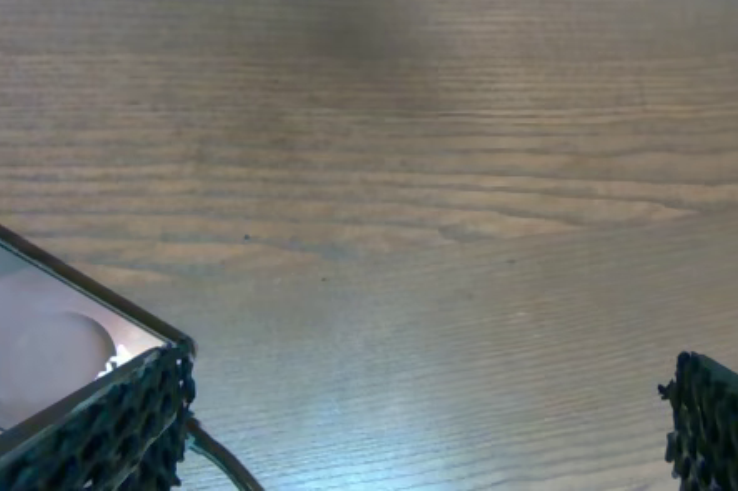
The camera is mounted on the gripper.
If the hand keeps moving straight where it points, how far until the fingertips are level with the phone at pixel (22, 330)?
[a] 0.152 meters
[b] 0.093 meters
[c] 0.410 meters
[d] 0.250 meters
[a] 0.152 meters
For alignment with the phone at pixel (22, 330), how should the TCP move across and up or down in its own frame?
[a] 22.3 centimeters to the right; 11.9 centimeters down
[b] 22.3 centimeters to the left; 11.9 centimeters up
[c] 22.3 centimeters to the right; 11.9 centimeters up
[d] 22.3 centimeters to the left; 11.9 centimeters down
[d] 22.3 centimeters to the left; 11.9 centimeters down
